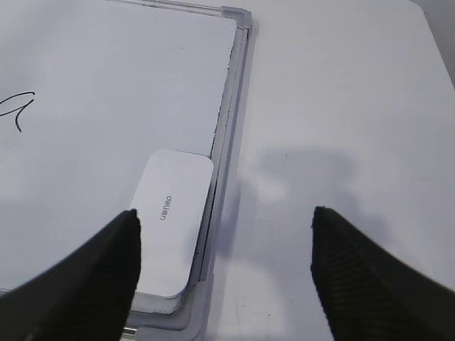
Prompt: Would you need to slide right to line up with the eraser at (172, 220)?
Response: no

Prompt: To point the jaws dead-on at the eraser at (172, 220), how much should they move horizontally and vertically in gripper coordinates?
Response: Left 4.2 cm; down 9.4 cm.

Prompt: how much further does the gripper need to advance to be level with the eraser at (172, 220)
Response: Approx. 14.3 cm.

